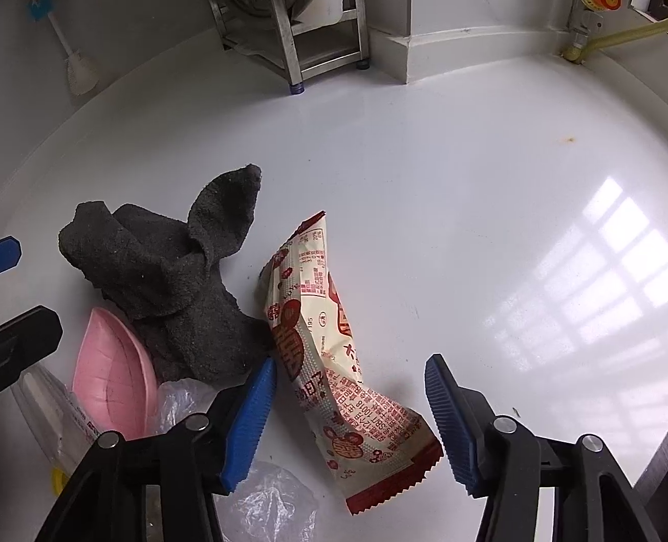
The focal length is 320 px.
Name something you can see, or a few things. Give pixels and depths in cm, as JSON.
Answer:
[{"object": "red-and-cream snack wrapper", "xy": [335, 366], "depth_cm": 10.2}]

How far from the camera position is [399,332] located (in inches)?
5.54

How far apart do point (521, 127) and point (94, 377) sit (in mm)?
344

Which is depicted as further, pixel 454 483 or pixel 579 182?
pixel 579 182

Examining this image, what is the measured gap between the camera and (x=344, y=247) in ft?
0.540

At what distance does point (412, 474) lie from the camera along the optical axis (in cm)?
9.0

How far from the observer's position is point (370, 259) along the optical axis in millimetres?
160

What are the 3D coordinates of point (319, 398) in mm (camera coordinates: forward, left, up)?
(96, 5, -41)

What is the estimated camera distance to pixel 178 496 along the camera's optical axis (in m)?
0.048

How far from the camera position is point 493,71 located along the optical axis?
0.243 metres

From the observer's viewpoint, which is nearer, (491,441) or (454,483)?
(491,441)

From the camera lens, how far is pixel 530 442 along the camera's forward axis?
60 millimetres

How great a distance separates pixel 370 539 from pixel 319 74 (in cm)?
34.2

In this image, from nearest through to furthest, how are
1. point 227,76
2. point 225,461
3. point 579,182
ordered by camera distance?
point 225,461 < point 579,182 < point 227,76

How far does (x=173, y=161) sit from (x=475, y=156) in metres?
0.229

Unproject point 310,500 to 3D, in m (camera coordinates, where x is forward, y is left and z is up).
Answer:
(0.094, 0.010, -0.085)

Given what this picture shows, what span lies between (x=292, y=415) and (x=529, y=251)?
0.151m

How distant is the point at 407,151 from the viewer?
0.193m
